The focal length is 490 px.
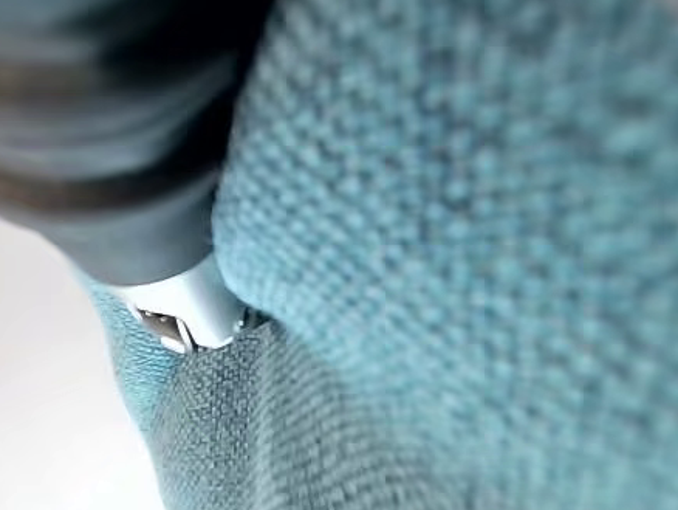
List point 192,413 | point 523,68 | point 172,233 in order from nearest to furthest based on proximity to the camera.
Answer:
point 523,68, point 172,233, point 192,413

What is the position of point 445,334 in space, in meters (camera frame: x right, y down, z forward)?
(0.013, 0.010, 0.064)

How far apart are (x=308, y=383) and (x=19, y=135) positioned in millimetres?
59

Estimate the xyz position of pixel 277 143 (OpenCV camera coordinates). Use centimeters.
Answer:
(-0.8, -1.5, 6.3)

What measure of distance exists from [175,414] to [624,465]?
82 mm

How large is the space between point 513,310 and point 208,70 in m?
0.046

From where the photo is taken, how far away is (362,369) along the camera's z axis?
0.076 meters

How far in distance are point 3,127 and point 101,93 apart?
0.014 m

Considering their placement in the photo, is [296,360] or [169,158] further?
[296,360]

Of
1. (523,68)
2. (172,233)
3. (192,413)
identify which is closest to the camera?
(523,68)

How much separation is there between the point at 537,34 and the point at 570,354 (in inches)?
1.30

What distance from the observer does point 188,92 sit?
6.0 cm

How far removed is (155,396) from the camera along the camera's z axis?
10.7cm

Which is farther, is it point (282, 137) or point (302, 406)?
point (302, 406)

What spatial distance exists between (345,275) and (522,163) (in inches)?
1.04

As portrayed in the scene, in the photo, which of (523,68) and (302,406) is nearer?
(523,68)

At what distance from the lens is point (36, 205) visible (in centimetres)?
6.6

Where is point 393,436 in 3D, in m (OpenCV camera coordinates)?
(0.008, 0.027, 0.076)

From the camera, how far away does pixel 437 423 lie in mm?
70

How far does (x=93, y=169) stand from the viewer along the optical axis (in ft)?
0.207

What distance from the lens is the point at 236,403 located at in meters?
0.096

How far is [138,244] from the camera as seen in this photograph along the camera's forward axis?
76 mm

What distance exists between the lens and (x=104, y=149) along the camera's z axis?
6.0 centimetres
